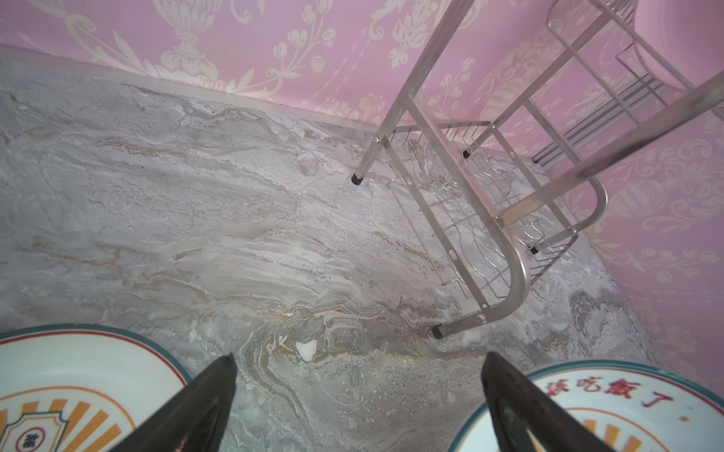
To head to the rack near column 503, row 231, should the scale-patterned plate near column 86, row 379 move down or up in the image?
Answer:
up
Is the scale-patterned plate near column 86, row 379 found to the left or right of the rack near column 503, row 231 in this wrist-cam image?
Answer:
left
